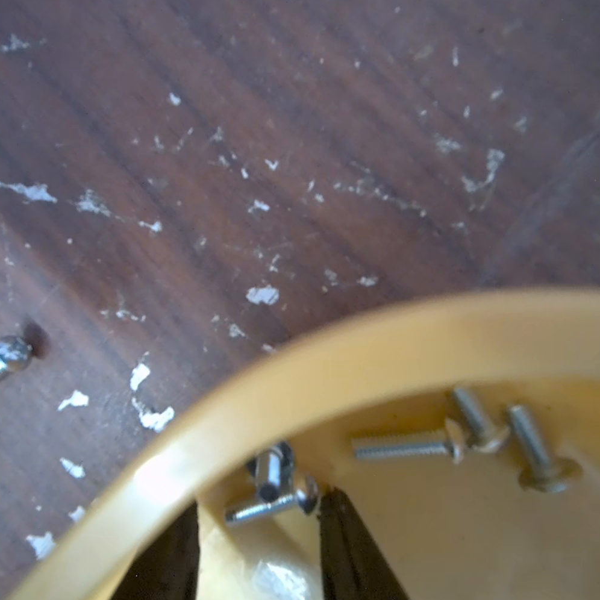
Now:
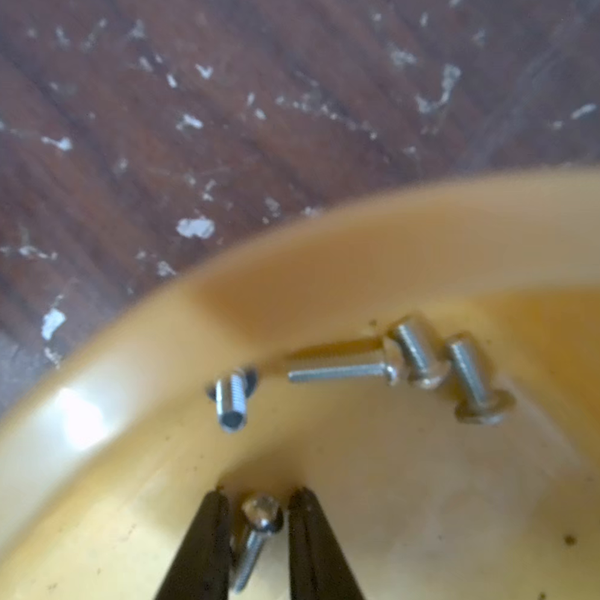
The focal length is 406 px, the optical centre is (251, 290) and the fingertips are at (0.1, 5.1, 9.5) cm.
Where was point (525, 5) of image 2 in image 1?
[565, 94]
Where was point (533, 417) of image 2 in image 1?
out of view
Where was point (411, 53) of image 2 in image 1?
[455, 141]
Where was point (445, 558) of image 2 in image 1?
out of view
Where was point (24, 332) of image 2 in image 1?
[115, 383]
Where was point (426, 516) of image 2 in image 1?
[495, 594]
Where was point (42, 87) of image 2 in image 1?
[141, 182]
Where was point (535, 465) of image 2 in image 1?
out of view
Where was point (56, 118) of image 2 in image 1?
[150, 206]
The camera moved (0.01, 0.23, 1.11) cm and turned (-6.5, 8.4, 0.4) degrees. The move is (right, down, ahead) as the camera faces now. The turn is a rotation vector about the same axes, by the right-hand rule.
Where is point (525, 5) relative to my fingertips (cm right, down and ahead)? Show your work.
In image 1: (565, 94)
Lens distortion: small
Corrected for the turn = (565, 94) rotated by (6.5, -8.4, -0.4) degrees = (493, 54)
Parallax in y = 54 - 5 = 49 px
Pixels from centre = 54 - 290 = -236 px
Depth = (focal length * move down - pixels from centre * move ahead) / parallax = (406 * 0.23 - (-236) * 1.11) / 49 = (93.38 - (-261.96)) / 49 = 355.34 / 49 = 7.3 cm
Right of the camera ~ 4.9 cm
Down from the camera ~ -4.7 cm
Offset = (right, down, depth) - fingertips = (4.9, -4.7, 7.3) - (0.1, 5.1, 9.5) = (4.8, -9.8, -2.2) cm
Is that point where the fingertips would close? no
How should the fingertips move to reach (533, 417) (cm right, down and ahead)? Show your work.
In image 1: out of view, so can't triangulate
Depth ~ 9.1 cm
Right of the camera = (x - centre x) * depth / focal length = (533 - 251) * 9.1 / 406 = 6.3 cm
Down from the camera = (y - centre y) * depth / focal length = (417 - 290) * 9.1 / 406 = 2.8 cm
Offset = (right, down, depth) - fingertips = (6.3, 2.8, 9.1) - (0.1, 5.1, 9.5) = (6.2, -2.3, -0.4) cm
Is that point where the fingertips would close? no
